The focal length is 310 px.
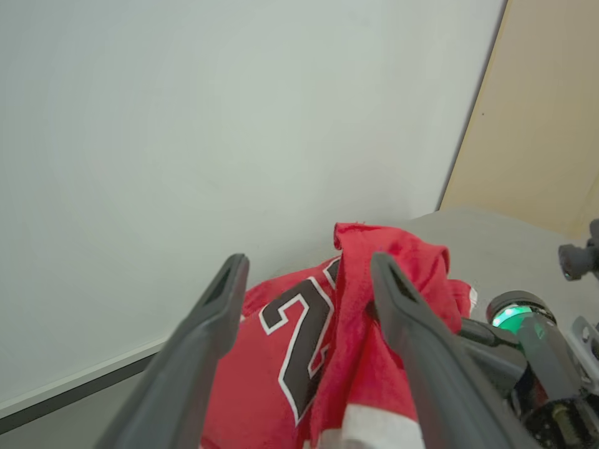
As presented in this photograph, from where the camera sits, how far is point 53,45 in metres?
0.424

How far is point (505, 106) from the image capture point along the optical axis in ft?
3.666

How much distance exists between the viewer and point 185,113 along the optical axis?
0.587 meters

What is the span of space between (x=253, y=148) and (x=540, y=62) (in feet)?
3.363

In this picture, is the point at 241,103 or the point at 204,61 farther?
the point at 241,103

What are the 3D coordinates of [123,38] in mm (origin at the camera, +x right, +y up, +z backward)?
(-275, 293, -481)

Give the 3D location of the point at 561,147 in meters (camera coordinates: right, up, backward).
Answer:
(0.944, 0.278, -1.069)

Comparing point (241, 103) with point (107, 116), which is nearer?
point (107, 116)

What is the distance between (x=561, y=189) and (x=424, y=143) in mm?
529

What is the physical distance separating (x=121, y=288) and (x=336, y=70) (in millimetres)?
735

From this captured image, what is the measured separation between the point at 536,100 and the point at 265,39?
1.000 metres

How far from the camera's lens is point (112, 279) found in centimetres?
58.8

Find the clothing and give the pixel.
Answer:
(301, 349)

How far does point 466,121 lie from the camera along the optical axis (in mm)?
1537

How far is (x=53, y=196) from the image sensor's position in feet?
1.570

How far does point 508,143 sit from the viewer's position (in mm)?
1179

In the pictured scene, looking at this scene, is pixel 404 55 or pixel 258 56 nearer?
pixel 258 56

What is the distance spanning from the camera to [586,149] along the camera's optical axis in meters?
1.007
